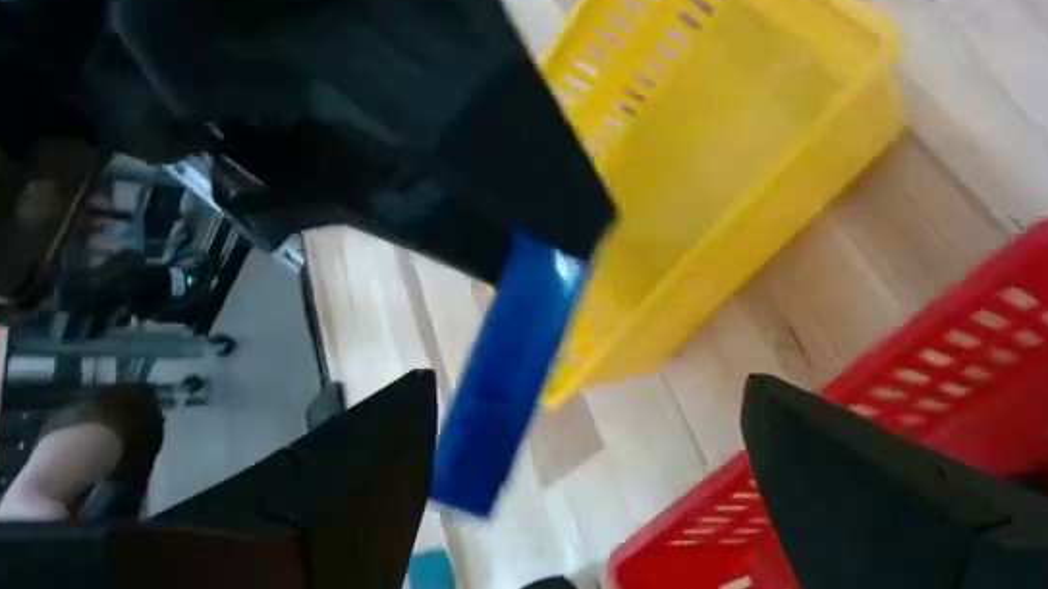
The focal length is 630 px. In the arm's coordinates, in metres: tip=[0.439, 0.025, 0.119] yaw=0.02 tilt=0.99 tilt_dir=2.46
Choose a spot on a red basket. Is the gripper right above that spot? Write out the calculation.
Red basket: pixel (1006, 381)
Spot straight below the gripper: (885, 411)
Offset right in the image ≈ 0.033 m
Offset up in the image ≈ 0.007 m
Image right, in the arm's axes = (cos(yaw), sin(yaw)) = (cos(0.02), sin(0.02)) = (1.000, 0.020)
Image up, in the arm's axes = (-sin(yaw), cos(yaw)) = (-0.020, 1.000)
Move = offset right × image right + offset up × image up = 0.033 × (1.000, 0.020) + 0.007 × (-0.020, 1.000) = (0.033, 0.008) m
Target = tip + move = (0.439, 0.025) + (0.033, 0.008) = (0.472, 0.033) m
Length of the move = √(0.033² + 0.008²) = 0.034 m
Lined up (within 0.02 m)? 0.034 ≥ 0.02, so no
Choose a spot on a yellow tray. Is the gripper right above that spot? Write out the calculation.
Yellow tray: pixel (718, 64)
Spot straight below the gripper: (885, 411)
Offset right in the image ≈ -0.042 m
Offset up in the image ≈ 0.134 m
Image right, in the arm's axes = (cos(yaw), sin(yaw)) = (cos(0.02), sin(0.02)) = (1.000, 0.020)
Image up, in the arm's axes = (-sin(yaw), cos(yaw)) = (-0.020, 1.000)
Move = offset right × image right + offset up × image up = -0.042 × (1.000, 0.020) + 0.134 × (-0.020, 1.000) = (-0.045, 0.133) m
Target = tip + move = (0.439, 0.025) + (-0.045, 0.133) = (0.394, 0.158) m
Length of the move = √((-0.045)² + 0.133²) = 0.140 m
Lined up (within 0.02 m)? 0.140 ≥ 0.02, so no
